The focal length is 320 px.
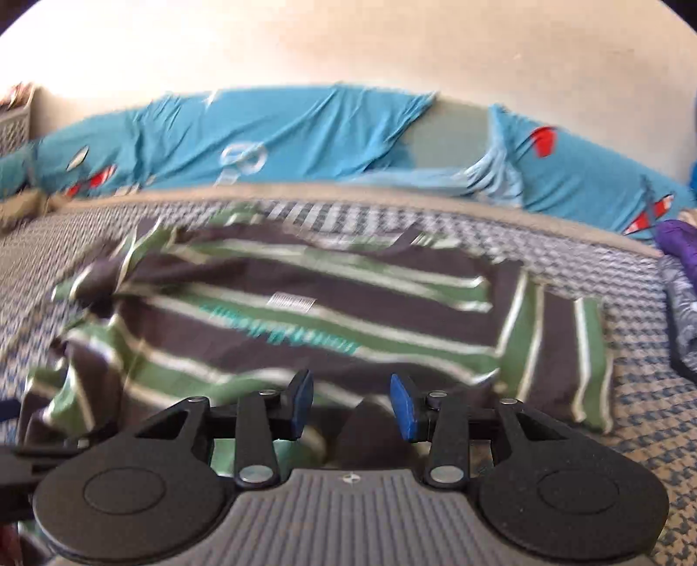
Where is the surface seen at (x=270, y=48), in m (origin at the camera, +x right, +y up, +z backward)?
(-0.140, 0.450, -0.432)

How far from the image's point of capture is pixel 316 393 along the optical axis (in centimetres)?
19.9

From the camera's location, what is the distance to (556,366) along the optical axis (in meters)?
0.225

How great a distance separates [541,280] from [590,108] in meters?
0.454

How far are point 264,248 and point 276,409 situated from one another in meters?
0.241

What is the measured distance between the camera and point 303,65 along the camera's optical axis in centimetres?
45.3

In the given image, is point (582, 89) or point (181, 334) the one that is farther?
point (582, 89)

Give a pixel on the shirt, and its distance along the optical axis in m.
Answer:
[304,314], 0.260 m

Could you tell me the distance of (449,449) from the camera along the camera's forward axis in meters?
0.067

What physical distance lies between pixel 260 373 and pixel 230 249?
0.151m

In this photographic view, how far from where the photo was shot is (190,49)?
421mm

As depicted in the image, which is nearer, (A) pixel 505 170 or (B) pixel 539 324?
(B) pixel 539 324

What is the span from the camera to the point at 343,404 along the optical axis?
7.65 inches

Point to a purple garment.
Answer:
(679,243)

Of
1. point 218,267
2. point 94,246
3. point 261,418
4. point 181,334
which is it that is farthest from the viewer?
point 94,246

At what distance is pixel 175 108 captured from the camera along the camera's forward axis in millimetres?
424

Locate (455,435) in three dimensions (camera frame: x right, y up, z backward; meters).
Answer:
(0.026, -0.033, -0.073)

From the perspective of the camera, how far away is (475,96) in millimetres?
462

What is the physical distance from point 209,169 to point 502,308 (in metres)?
0.465
